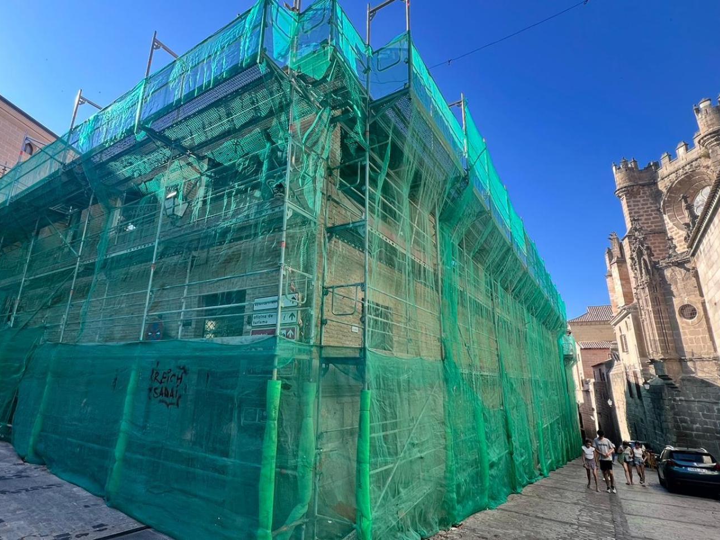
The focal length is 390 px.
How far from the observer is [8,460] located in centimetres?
691

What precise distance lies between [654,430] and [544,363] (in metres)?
10.1

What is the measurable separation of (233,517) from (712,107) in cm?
3415

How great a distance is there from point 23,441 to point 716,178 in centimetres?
1941

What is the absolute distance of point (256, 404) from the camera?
5252 mm

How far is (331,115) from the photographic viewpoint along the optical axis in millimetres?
7183

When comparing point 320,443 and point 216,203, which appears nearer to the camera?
point 320,443

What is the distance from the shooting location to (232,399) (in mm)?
5558

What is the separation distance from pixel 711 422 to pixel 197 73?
89.3 feet

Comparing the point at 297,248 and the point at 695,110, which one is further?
the point at 695,110

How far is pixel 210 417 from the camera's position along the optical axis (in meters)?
5.55

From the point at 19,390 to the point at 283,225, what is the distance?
7.50m

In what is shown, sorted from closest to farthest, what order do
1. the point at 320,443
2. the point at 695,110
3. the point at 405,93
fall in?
the point at 320,443, the point at 405,93, the point at 695,110

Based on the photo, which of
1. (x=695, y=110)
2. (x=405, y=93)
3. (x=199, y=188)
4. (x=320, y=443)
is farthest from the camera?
(x=695, y=110)

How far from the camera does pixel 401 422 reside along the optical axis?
5978 mm

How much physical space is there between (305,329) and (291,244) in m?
1.35

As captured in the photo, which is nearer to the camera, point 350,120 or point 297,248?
point 297,248

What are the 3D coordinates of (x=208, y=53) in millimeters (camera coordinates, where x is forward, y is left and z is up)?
(7051, 2852, 4070)

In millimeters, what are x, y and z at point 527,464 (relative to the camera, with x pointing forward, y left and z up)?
(11125, -4610, -5424)

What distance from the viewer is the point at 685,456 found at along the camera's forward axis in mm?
12176

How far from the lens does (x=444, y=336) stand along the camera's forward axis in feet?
25.7

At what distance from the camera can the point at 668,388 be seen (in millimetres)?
22373

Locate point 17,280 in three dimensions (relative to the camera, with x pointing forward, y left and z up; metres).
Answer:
(11.28, 10.66, -0.31)
